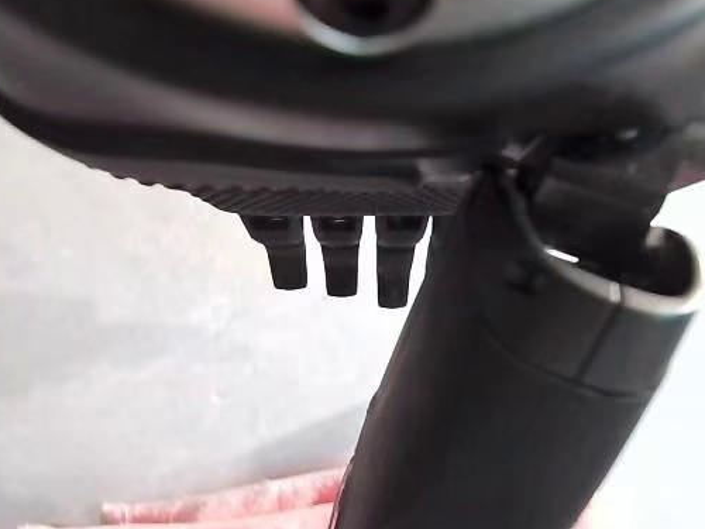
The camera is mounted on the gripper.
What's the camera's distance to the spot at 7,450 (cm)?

30.7

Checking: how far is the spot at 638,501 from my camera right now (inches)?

12.3

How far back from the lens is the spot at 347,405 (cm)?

31.5

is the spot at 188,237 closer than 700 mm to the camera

Yes.

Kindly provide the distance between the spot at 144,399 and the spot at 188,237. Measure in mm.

120

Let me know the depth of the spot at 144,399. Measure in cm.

31.2

